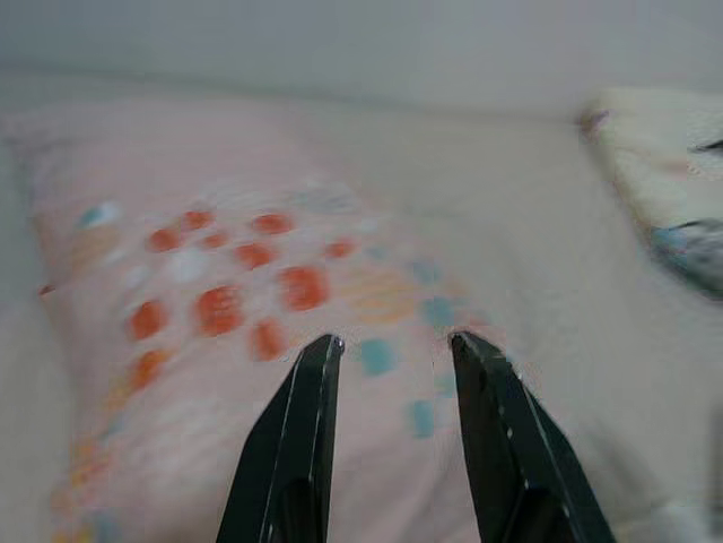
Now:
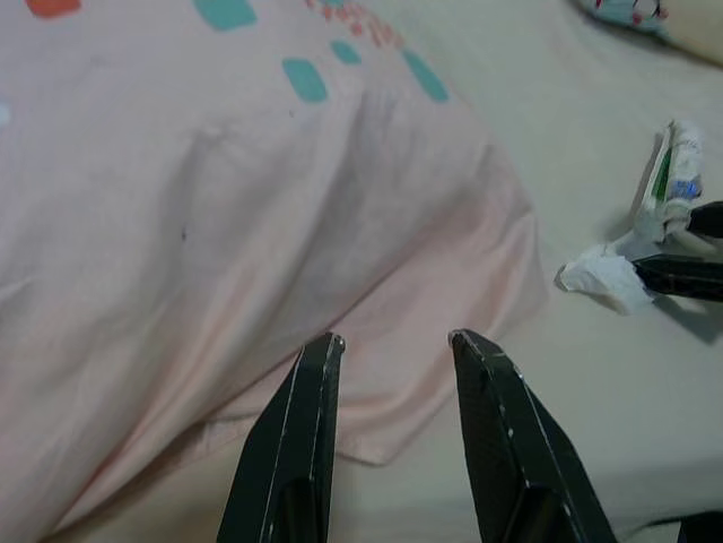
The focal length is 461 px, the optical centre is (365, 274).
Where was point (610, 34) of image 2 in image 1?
[675, 276]
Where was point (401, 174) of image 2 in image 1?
hidden
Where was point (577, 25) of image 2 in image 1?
[646, 261]
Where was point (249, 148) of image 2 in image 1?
[383, 478]
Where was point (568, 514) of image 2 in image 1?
on the gripper
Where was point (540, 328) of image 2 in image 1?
out of view
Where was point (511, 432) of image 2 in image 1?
on the gripper
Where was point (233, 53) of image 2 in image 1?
[382, 399]
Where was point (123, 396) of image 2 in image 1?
out of view
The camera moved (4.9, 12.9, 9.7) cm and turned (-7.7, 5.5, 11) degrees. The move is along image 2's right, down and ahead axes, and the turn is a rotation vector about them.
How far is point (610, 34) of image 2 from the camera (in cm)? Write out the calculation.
Same point in image 1: (675, 276)
Lens distortion: small
With the camera's turn undone = (675, 276) rotated by (7.7, -5.5, -11) degrees = (608, 163)
Shift in y = 163 - 34 = 129 px
Pixels from centre = 163 - 274 = -111 px
Depth = (focal length * move down - pixels from centre * move ahead) / shift = (461 * 12.9 - (-111) * 9.7) / 129 = (5946.9 - (-1076.7)) / 129 = 7023.6 / 129 = 54.4 cm
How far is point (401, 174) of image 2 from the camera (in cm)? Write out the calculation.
Same point in image 1: hidden, so can't triangulate
Estimated depth ~ 23.9 cm
